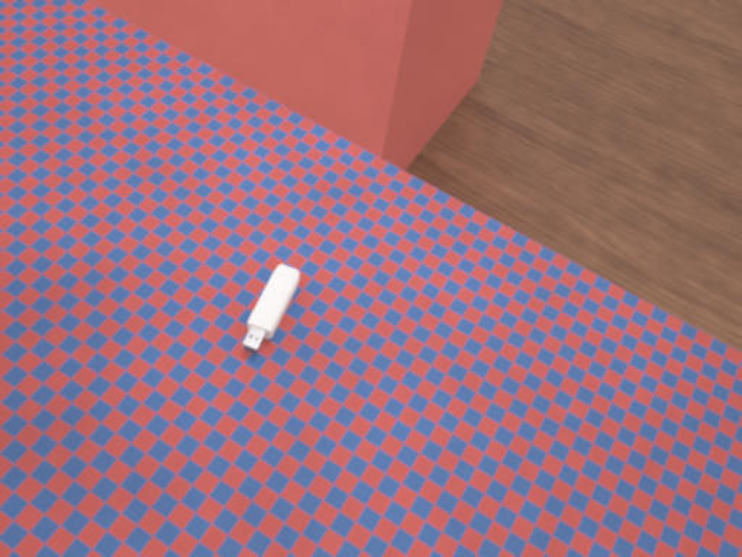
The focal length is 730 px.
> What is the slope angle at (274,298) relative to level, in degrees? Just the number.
1
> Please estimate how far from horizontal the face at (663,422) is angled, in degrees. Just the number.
0
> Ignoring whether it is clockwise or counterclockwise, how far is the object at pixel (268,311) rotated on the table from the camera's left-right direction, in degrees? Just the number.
71
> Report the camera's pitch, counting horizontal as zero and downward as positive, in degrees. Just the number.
56
